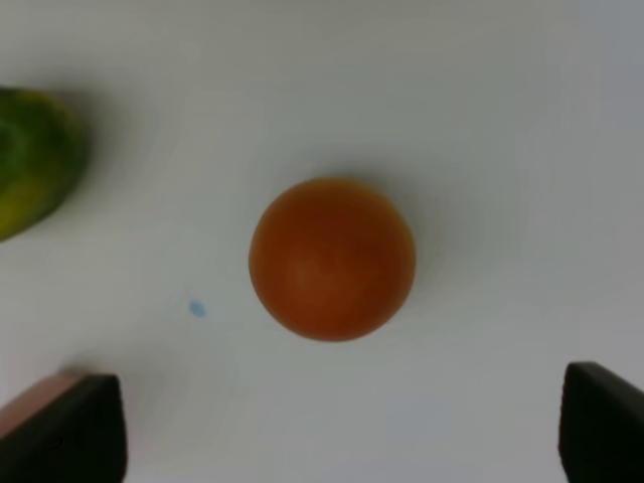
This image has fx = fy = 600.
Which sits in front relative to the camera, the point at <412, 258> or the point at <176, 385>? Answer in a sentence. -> Looking at the point at <412, 258> and the point at <176, 385>, what sits nearer the lens is the point at <412, 258>.
